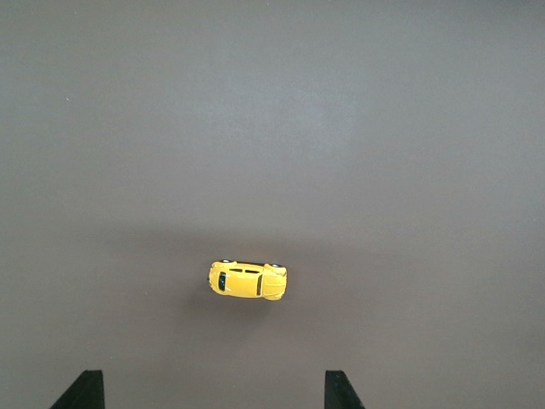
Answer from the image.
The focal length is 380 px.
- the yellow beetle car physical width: 1.8 inches
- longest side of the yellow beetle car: 4.1 inches
